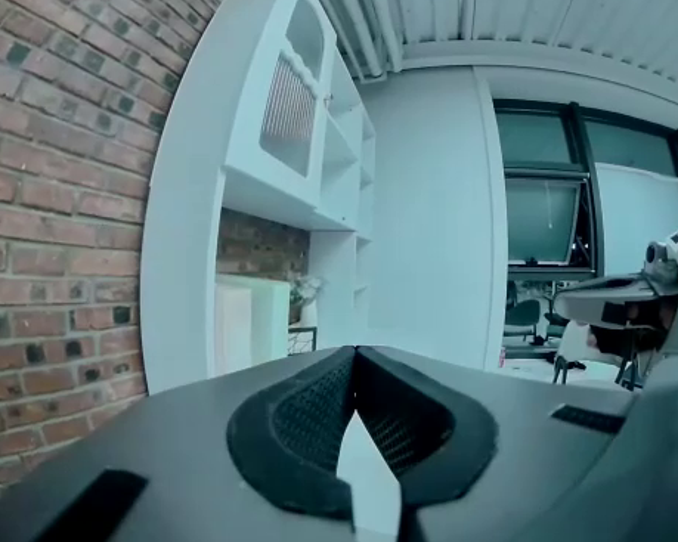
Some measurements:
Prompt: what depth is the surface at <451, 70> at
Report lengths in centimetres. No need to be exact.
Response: 122 cm

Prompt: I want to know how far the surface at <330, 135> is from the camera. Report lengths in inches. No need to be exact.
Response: 28 in

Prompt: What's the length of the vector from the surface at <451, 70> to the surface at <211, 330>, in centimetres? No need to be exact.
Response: 219 cm

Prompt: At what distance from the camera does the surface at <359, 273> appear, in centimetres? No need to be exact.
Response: 122 cm

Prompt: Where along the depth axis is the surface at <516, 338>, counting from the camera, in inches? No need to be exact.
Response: 75 in

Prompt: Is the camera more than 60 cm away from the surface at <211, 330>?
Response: no

